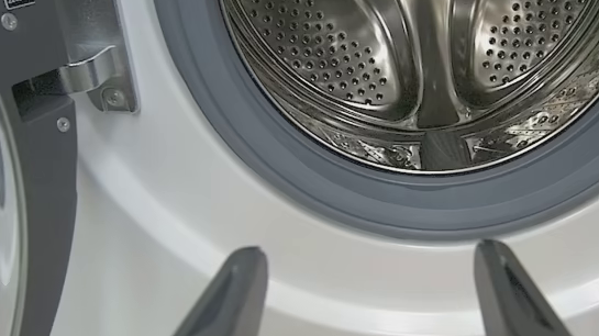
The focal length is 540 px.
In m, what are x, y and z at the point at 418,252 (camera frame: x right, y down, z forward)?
(0.080, 0.057, 0.354)

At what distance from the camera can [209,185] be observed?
334 millimetres

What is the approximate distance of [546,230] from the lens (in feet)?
1.09

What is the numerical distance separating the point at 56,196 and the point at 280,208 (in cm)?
12.3

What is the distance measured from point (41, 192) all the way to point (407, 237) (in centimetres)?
20.6

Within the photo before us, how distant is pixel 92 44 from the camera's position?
27.9 centimetres

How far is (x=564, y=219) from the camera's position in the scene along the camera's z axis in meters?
0.33

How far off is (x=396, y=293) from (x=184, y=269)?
0.14 m

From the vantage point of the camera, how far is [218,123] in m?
0.31

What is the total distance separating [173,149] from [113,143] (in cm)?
3.2

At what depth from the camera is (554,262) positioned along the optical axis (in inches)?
13.54

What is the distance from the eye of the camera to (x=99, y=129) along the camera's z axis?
0.32 metres

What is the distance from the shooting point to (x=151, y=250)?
1.129 feet

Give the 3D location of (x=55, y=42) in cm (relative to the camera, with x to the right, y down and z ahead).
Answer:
(-10.8, -5.6, 25.7)

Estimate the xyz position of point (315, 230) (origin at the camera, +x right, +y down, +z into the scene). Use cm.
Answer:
(1.1, 4.1, 34.9)

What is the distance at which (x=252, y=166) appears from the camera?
32.1cm

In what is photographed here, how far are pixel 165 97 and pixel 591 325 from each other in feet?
1.04
